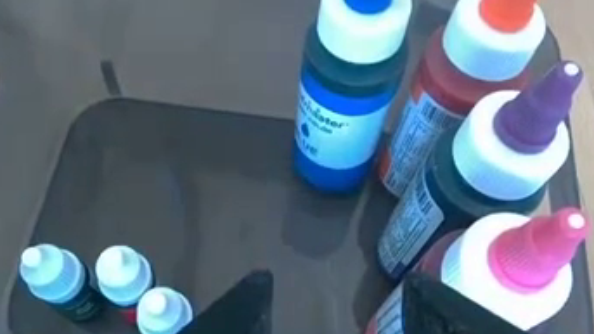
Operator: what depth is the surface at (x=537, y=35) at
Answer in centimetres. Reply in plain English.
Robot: 16.6 cm, roughly.
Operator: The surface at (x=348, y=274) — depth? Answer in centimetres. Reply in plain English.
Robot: Approximately 23.0 cm.
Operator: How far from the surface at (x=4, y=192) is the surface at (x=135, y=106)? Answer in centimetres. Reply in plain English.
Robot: About 6.8 cm.
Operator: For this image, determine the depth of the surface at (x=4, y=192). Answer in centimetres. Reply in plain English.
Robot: 23.8 cm.
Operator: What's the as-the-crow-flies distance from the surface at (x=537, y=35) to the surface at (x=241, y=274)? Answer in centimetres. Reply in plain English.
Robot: Roughly 13.7 cm in a straight line.
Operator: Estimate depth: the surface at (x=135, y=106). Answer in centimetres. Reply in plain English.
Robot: That's 26.5 cm.
